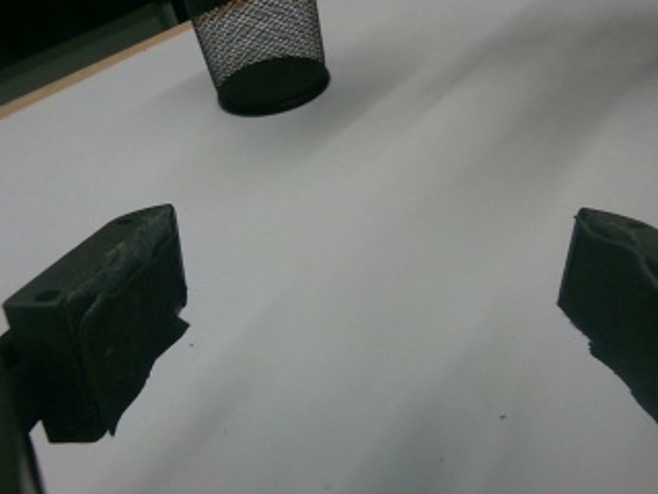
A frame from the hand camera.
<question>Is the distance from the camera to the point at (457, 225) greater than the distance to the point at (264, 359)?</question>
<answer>Yes</answer>
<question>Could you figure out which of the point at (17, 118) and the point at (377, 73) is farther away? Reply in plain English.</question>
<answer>The point at (17, 118) lies farther out.</answer>
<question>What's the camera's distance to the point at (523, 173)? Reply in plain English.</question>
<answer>21.8 centimeters, roughly.</answer>
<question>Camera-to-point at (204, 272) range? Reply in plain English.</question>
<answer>Maybe 20.5 centimeters.</answer>
